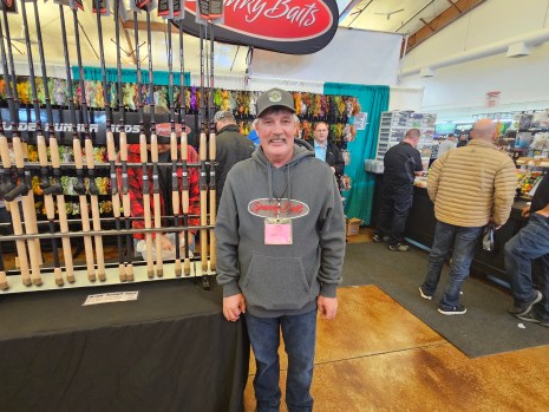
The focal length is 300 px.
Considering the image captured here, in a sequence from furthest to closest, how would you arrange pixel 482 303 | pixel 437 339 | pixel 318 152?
pixel 318 152, pixel 482 303, pixel 437 339

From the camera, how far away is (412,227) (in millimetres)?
4437

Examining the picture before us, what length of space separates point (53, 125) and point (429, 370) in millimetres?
2525

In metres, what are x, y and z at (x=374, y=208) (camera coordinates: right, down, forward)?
(1.66, 0.04, 5.19)

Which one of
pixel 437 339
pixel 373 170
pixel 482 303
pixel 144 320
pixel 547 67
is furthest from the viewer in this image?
pixel 547 67

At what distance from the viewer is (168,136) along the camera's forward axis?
133 cm

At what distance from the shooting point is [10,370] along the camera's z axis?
0.97 m

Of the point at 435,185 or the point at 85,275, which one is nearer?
the point at 85,275

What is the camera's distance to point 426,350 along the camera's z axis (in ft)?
7.46

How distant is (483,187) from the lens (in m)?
2.38

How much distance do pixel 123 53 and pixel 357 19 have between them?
8.07m

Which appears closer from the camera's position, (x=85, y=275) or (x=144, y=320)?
(x=144, y=320)

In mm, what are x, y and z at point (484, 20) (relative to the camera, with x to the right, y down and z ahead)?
(4563, -4054, 6906)

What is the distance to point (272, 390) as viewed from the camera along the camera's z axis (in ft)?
4.67

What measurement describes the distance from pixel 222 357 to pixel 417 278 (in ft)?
9.29

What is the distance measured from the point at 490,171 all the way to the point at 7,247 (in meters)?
4.87

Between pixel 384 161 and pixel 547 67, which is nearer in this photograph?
pixel 384 161

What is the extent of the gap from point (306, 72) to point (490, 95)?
4.69 metres

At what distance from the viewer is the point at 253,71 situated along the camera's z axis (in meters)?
4.18

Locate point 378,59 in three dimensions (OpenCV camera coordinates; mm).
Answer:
(1575, -2246, 4741)

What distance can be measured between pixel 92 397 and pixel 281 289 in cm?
81

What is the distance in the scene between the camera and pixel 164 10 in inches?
44.5

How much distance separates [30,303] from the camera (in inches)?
45.3
